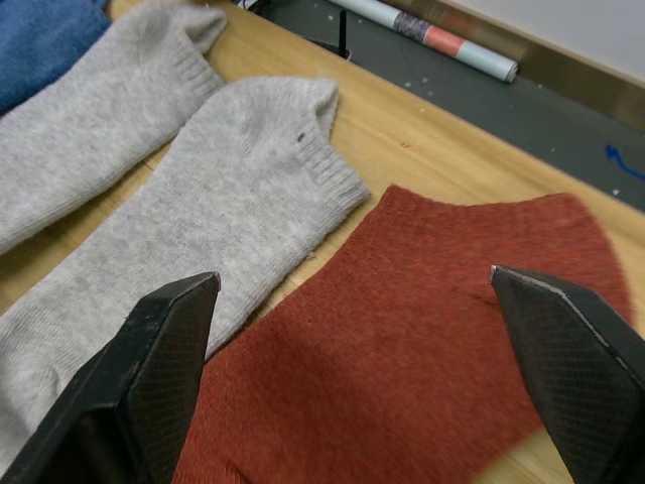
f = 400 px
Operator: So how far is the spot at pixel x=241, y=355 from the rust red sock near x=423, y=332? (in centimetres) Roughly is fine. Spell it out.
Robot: six centimetres
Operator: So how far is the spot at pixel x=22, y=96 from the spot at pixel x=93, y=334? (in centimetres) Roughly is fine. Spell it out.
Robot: fifteen centimetres
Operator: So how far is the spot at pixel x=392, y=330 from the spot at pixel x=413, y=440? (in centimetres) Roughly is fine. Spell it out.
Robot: three centimetres
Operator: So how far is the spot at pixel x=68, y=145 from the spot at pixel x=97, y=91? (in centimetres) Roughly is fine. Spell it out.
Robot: three centimetres
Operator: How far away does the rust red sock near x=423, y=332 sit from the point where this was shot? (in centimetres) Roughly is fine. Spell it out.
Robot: thirteen centimetres
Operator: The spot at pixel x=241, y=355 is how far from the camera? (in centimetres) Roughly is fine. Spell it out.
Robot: fourteen centimetres
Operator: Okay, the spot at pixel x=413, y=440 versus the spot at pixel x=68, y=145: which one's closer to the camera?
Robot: the spot at pixel x=413, y=440
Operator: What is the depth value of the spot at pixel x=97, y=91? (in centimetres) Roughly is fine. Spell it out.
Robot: twenty centimetres
